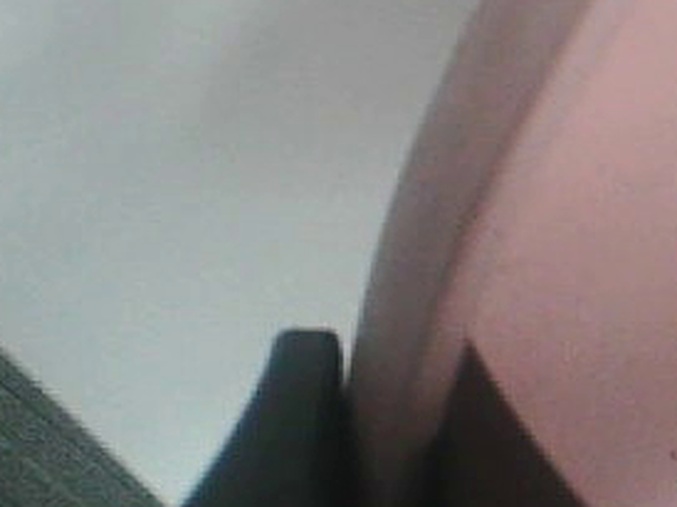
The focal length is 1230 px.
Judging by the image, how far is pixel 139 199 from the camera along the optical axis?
20.3 cm

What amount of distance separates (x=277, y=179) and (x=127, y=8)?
4.1 cm

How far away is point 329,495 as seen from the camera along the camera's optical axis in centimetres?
9.5

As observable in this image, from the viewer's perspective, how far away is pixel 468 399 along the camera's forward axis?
0.343 ft

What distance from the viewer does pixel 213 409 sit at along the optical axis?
0.230 metres

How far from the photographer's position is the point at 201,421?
9.07 inches

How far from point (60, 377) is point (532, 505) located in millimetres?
140

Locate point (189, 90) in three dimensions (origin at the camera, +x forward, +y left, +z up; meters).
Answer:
(0.197, 0.024, 0.026)

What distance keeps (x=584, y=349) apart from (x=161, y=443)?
0.123m

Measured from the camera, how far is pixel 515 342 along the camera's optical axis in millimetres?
118

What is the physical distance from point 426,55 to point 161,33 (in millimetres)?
48

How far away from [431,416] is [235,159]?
0.112m

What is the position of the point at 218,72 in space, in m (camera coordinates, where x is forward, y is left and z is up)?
(0.197, 0.019, 0.029)

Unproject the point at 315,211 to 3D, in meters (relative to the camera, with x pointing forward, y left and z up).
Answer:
(0.217, 0.004, 0.007)

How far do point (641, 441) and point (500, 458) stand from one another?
4.2cm

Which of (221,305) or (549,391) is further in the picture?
(221,305)

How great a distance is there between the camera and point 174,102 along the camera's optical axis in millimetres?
197

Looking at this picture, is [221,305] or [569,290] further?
[221,305]

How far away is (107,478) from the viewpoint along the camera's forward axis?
1.247m

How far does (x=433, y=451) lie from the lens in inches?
3.82
